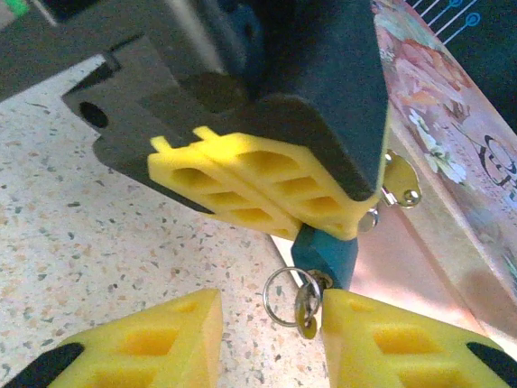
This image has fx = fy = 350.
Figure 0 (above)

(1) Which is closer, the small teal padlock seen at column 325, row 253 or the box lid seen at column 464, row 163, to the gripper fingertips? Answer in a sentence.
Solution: From the fingertips, the nearer of the small teal padlock seen at column 325, row 253 and the box lid seen at column 464, row 163 is the small teal padlock.
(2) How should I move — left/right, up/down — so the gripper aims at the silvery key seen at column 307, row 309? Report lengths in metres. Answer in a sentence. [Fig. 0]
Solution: To face the silvery key seen at column 307, row 309 head-on, the hand should translate 0.009 meters right and 0.001 meters down.
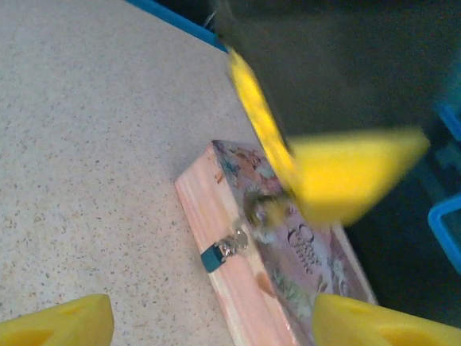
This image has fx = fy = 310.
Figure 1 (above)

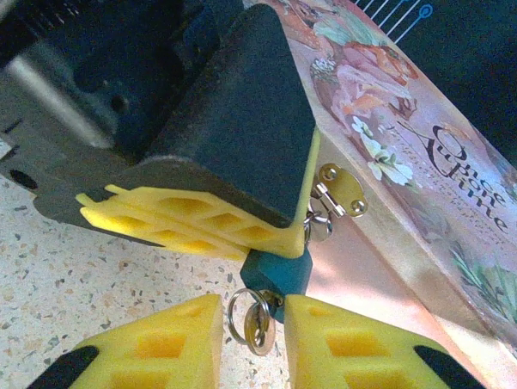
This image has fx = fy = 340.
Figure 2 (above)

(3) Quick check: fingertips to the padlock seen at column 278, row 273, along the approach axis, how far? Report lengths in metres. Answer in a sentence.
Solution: The along-axis distance from the fingertips to the padlock seen at column 278, row 273 works out to 0.005 meters.
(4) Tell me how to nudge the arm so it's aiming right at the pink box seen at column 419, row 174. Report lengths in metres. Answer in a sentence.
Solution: The end effector points straight at the pink box seen at column 419, row 174 after shifting 0.074 meters right and 0.011 meters up.
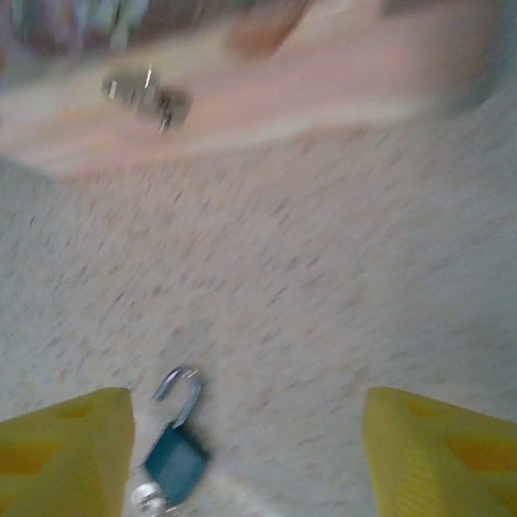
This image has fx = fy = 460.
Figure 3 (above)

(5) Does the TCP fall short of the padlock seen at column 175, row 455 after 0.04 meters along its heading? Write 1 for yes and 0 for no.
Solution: 1
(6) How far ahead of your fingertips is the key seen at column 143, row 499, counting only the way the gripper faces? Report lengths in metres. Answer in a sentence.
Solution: In the gripper's forward direction, the gap from the tips to the key seen at column 143, row 499 measures 0.066 meters.
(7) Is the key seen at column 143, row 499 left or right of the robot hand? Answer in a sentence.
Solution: For alignment with the key seen at column 143, row 499, the direction of travel is left.
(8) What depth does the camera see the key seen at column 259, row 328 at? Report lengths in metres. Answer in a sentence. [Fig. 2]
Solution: Looking through the camera, the key seen at column 259, row 328 is about 0.092 meters away.
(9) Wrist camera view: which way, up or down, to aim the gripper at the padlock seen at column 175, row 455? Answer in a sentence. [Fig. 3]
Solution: Going by the hand-eye camera, the hand must shift toward the padlock seen at column 175, row 455 down.
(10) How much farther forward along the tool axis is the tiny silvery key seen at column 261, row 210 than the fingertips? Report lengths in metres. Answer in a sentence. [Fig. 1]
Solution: The forward distance from the fingertips along the gripper's pointing direction to the tiny silvery key seen at column 261, row 210 is 0.246 meters.
